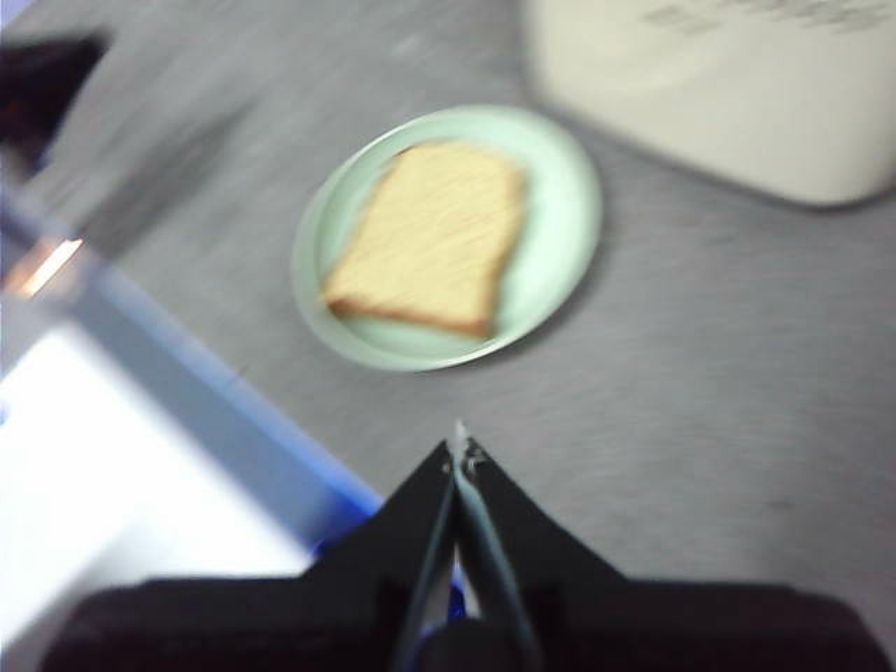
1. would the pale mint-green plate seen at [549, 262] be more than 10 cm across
yes
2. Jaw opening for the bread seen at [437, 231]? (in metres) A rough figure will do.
0.11 m
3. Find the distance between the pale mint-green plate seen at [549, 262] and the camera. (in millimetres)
418 mm
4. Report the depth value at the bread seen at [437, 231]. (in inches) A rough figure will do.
17 in
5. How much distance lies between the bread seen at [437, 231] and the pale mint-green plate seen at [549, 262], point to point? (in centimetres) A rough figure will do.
8 cm
